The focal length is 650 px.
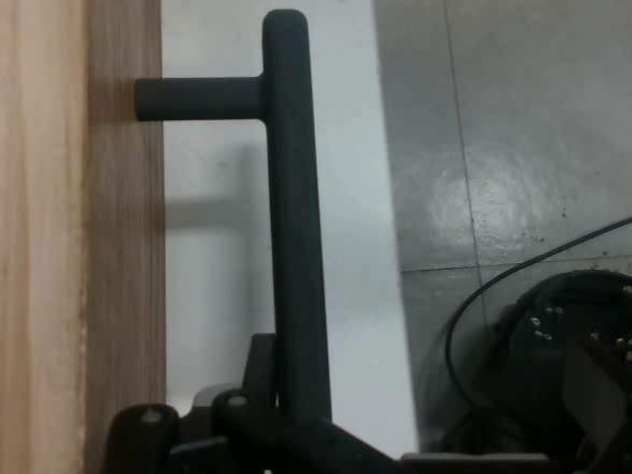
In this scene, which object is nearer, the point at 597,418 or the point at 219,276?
the point at 597,418

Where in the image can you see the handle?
(294, 194)

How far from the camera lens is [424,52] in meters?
1.043

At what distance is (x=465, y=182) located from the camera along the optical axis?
1003 millimetres

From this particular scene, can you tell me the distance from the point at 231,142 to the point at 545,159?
851mm

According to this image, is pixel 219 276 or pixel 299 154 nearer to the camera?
pixel 299 154

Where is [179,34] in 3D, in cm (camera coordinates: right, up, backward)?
(-6.0, 8.9, -28.4)

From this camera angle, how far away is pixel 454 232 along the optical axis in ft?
3.221

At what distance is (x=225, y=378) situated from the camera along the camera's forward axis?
25.3cm

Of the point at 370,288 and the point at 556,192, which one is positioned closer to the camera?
the point at 370,288

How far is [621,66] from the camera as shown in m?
1.069

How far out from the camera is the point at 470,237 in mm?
983

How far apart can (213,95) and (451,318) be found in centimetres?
84.0

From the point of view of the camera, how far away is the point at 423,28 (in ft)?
3.453

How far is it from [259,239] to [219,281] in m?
0.024

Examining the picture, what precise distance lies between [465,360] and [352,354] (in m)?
0.746

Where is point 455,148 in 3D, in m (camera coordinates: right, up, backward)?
(0.217, 0.139, -1.012)

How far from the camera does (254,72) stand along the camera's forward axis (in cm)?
28.1
